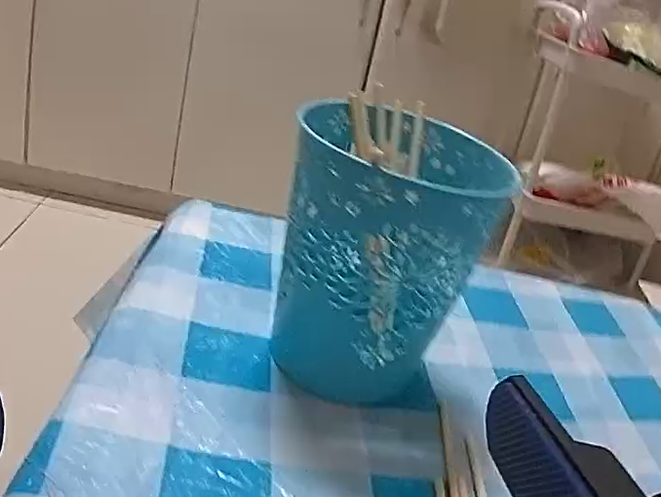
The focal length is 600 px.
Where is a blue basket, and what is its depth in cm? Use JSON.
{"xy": [383, 250], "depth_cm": 30.3}
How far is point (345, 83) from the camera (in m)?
1.226
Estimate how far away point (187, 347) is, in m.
0.381
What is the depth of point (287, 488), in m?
0.292
